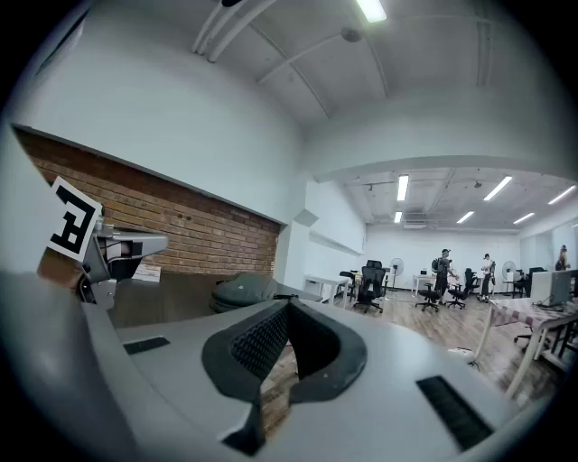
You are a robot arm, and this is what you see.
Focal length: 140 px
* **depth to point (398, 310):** 2.35 metres
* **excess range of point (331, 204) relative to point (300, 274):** 0.93 metres
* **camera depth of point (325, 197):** 2.48 metres
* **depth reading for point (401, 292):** 3.91 metres
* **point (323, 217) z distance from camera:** 2.41 metres
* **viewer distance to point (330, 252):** 2.91 metres
